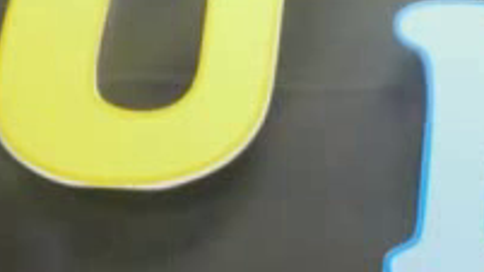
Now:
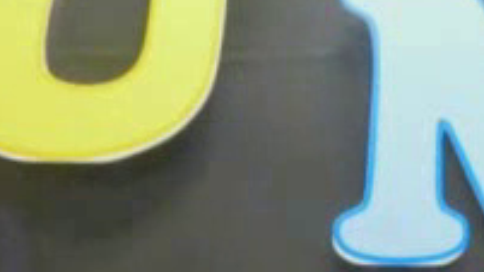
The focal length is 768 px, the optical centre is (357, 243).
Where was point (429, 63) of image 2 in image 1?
[482, 98]
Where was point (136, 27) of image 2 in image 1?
[189, 53]
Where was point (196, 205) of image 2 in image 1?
[245, 235]
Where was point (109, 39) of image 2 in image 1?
[162, 65]
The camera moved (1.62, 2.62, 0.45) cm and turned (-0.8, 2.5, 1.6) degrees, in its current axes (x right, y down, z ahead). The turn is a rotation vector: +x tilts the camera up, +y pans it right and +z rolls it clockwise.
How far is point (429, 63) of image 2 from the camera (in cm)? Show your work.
In image 1: (482, 98)
Lens distortion: too large to triangulate
Estimated depth: about 77.5 cm
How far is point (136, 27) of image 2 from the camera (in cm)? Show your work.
In image 1: (189, 53)
Lens distortion: too large to triangulate
Estimated depth: about 77.7 cm
